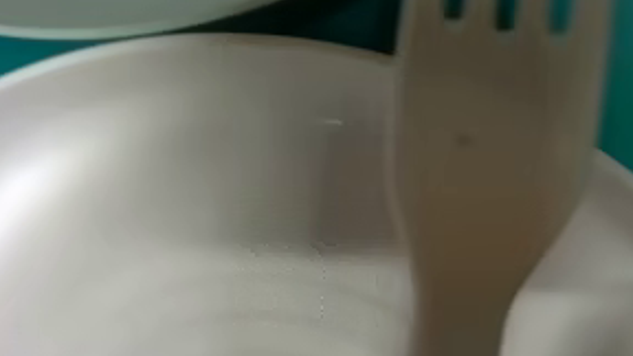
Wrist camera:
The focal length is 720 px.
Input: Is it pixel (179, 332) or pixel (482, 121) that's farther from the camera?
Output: Pixel (179, 332)
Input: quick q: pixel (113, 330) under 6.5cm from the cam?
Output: No
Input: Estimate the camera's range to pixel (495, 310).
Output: Around 10.6cm
